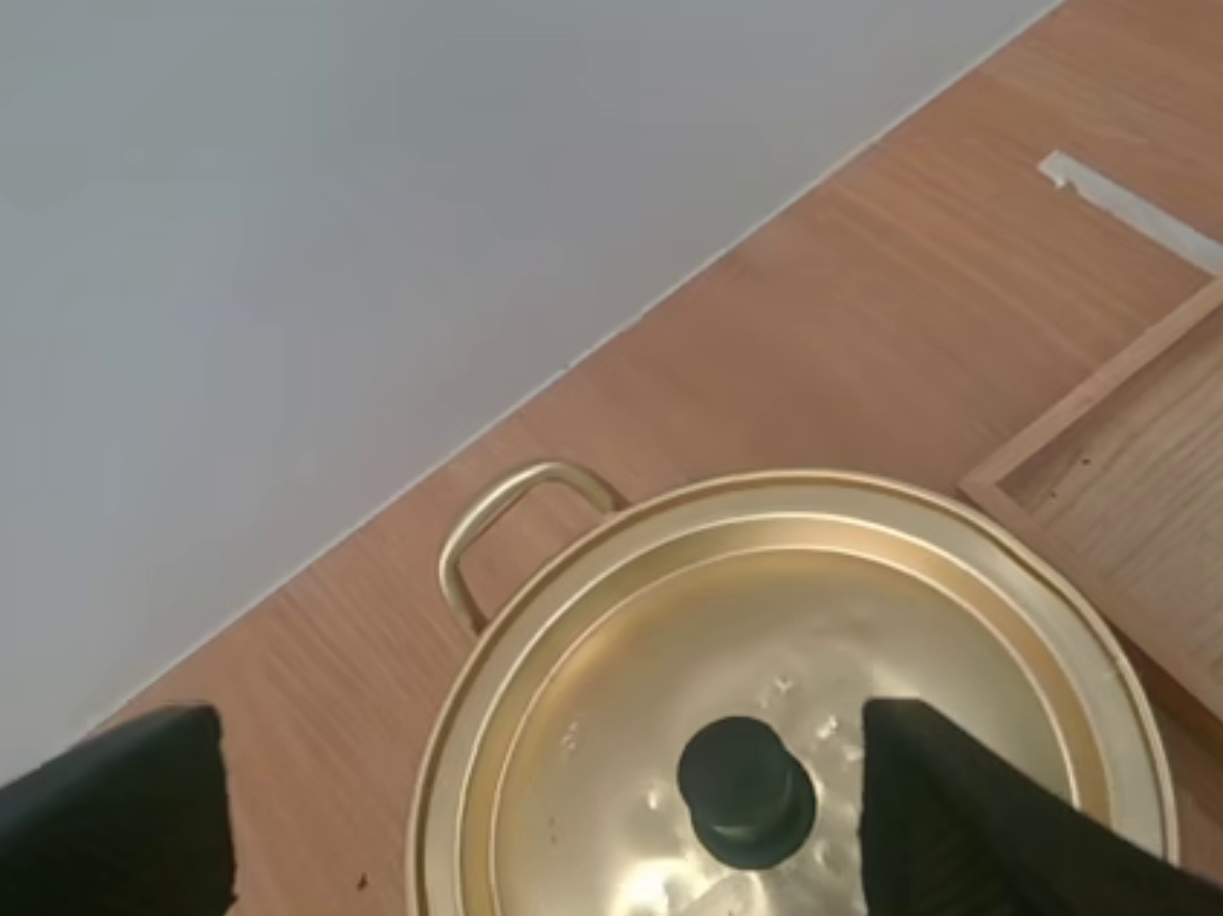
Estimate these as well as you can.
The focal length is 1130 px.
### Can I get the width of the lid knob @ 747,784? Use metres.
0.025

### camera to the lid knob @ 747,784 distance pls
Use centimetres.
22.5

